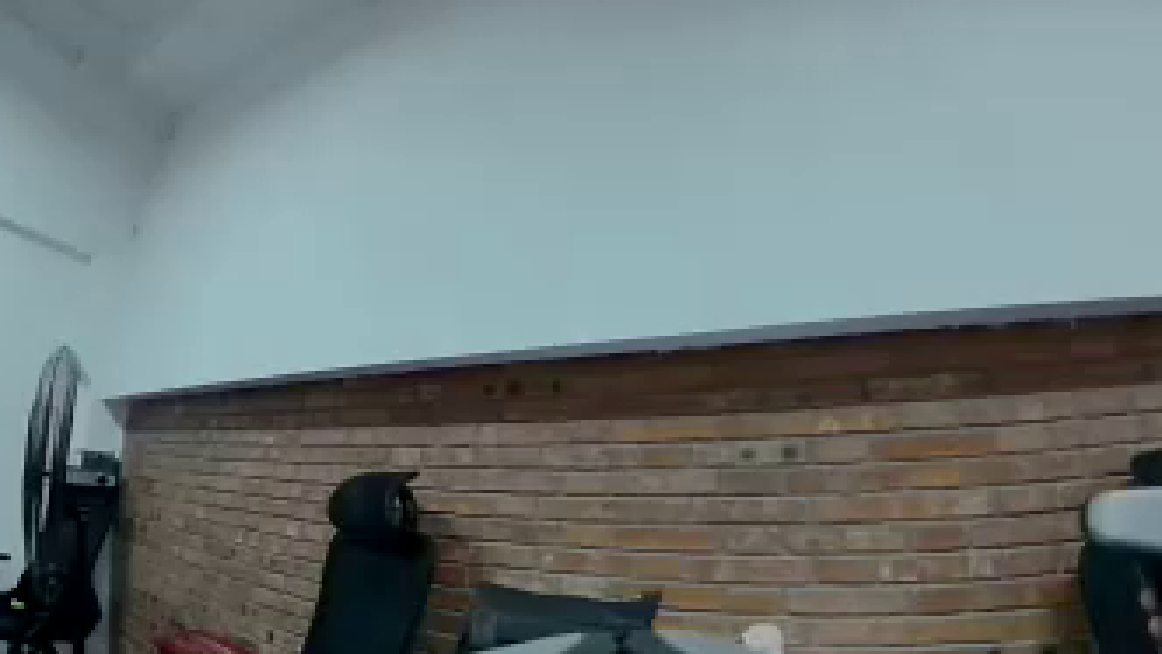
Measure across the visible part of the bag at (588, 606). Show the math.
True size ≈ 30.6 cm
Endpoints: (467, 619), (658, 599)
Apparent size = √((658 - 467)² + (619 - 599)²) = 192 px
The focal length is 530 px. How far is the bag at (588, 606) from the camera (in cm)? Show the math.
Distance from the camera = focal length · true size / apparent size = 530 · 30.6 / 192 = 84.5 cm
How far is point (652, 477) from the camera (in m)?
1.111
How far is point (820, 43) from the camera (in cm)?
99.4
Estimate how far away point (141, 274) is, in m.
2.006
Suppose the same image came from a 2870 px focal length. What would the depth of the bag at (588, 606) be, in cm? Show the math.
Distance from the camera = focal length · true size / apparent size = 2870 · 30.6 / 192 = 457.4 cm
